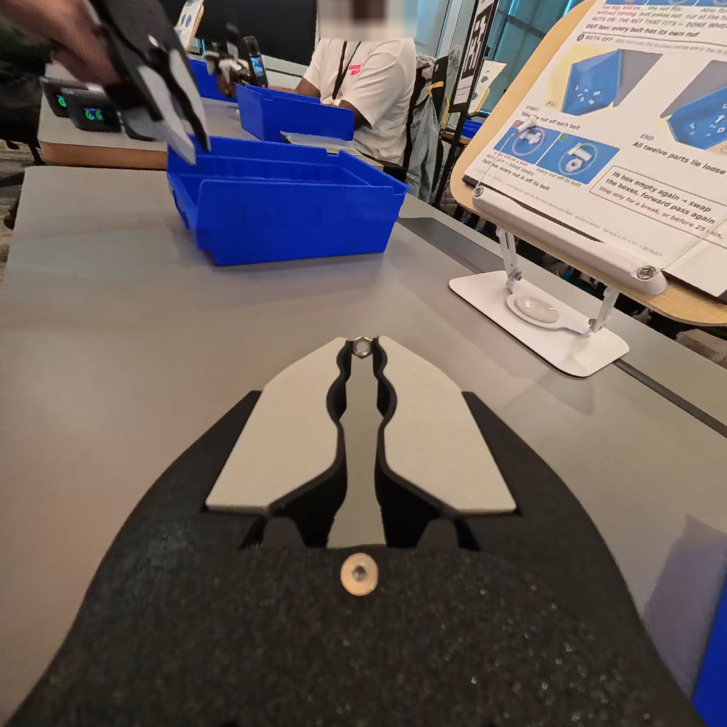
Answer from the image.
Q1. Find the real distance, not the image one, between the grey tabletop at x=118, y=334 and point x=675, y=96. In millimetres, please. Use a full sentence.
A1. The grey tabletop at x=118, y=334 and point x=675, y=96 sit about 537 mm from each other.

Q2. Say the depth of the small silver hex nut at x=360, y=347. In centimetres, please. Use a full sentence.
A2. Seen from the camera, the small silver hex nut at x=360, y=347 lies at a depth of 13.9 cm.

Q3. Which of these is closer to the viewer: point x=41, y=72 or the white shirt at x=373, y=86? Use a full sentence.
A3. Comparing point x=41, y=72 and the white shirt at x=373, y=86, the smaller distance from the camera belongs to the white shirt at x=373, y=86.

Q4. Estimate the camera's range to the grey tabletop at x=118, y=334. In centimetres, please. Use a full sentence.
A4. The distance from the camera to the grey tabletop at x=118, y=334 is 27.6 cm.

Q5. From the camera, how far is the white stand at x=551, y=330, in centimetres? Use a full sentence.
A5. The white stand at x=551, y=330 lies at roughly 41.6 cm from the camera.

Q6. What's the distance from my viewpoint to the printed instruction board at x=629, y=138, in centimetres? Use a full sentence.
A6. The printed instruction board at x=629, y=138 has a depth from the camera of 28.3 cm.

